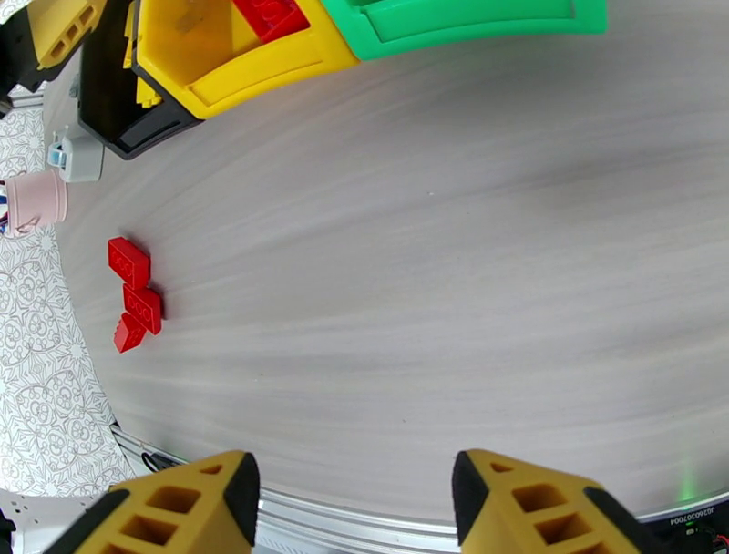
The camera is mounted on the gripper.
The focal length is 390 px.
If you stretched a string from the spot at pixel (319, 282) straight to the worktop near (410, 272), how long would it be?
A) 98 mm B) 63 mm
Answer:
B) 63 mm
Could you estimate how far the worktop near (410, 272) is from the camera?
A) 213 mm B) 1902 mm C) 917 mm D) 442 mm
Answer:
A) 213 mm
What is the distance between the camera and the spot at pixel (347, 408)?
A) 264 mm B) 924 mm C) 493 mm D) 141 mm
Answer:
A) 264 mm
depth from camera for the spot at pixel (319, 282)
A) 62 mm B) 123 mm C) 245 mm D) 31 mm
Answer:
C) 245 mm
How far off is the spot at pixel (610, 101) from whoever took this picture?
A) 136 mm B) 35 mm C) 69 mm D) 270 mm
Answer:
A) 136 mm
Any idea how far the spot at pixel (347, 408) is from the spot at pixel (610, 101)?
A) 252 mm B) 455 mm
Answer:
A) 252 mm
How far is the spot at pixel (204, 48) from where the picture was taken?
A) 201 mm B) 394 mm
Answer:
A) 201 mm
